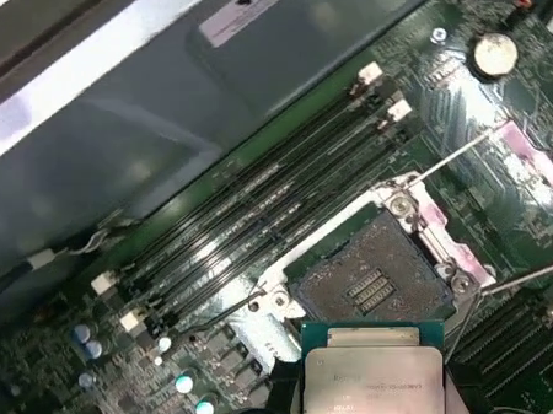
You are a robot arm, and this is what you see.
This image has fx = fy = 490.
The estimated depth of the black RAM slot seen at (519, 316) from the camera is 227 mm.
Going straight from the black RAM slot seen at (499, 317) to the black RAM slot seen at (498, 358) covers 19 mm.
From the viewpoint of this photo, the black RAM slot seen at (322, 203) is 227 mm away.
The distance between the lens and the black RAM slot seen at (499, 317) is 227 mm.
